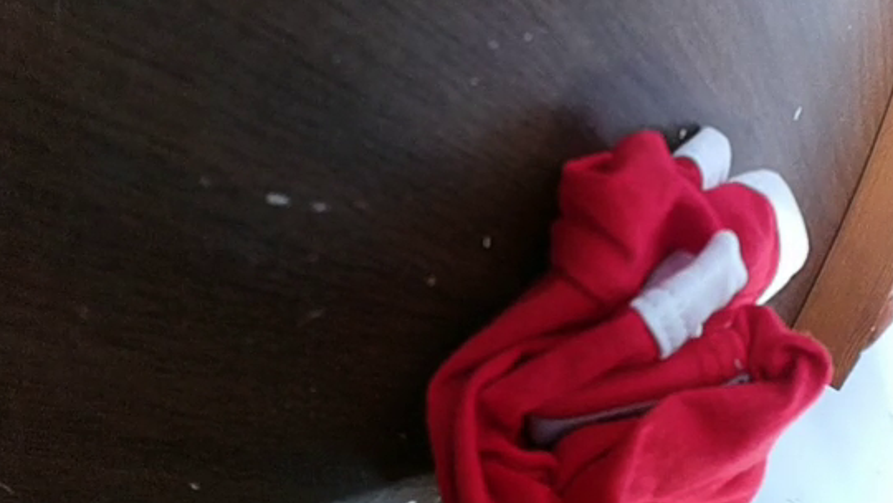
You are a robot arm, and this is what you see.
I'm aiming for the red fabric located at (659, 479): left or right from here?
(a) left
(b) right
b
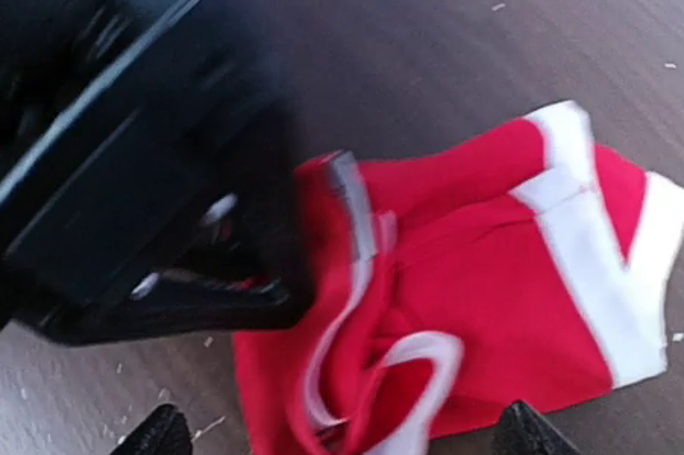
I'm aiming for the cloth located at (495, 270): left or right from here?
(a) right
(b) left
a
